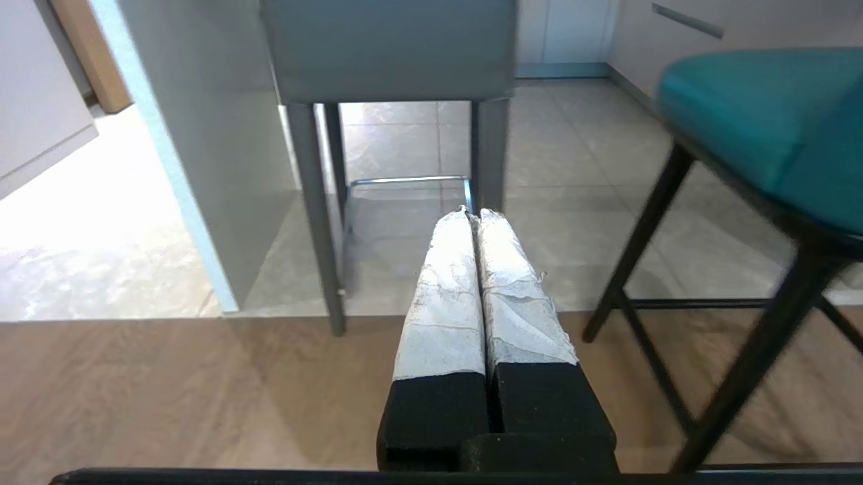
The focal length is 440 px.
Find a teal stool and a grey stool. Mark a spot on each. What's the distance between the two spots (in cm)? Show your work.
Teal stool: pixel (759, 106), depth ≈ 46.2 cm
Grey stool: pixel (361, 51), depth ≈ 66.8 cm
Difference in the image plane ≈ 48.1 cm
Depth difference = 66.8 - 46.2 = 20.6 cm
Straight-line distance = √(difference in the image plane² + depth difference²) = √(48.1² + 20.6²) = 52.3 cm
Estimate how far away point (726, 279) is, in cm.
116.0
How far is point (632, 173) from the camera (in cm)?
162.9
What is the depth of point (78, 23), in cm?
204.6
